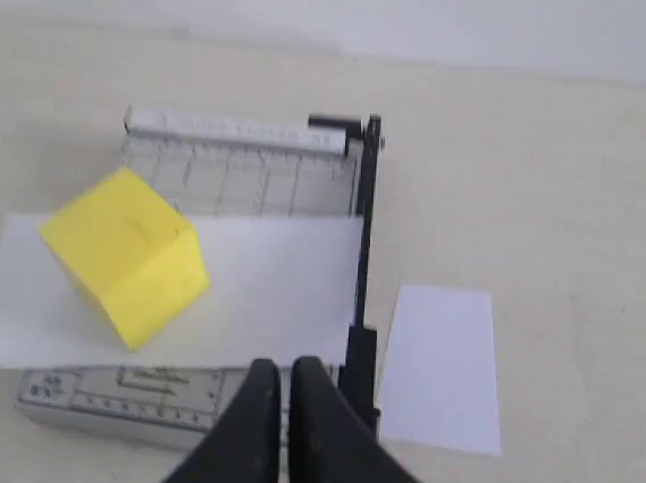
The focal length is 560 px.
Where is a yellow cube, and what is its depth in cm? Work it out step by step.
Pixel: (123, 243)
Opposite edges: (86, 193), (180, 311)
Span in the image = √((180 - 86)² + (311 - 193)²) = 151 px
Physical span ≈ 8.8 cm
Depth = focal length × physical span / span in the image = 560 × 8.8 / 151 = 32.6 cm
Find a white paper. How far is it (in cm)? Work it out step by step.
Pixel: (438, 393)
Opposite edges: (384, 363), (495, 374)
Span in the image = √((495 - 384)² + (374 - 363)²) = 112 px
Physical span ≈ 7.0 cm
Depth = focal length × physical span / span in the image = 560 × 7.0 / 112 = 35.0 cm
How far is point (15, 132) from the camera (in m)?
0.505
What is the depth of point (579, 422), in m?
0.343
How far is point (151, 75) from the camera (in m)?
0.543
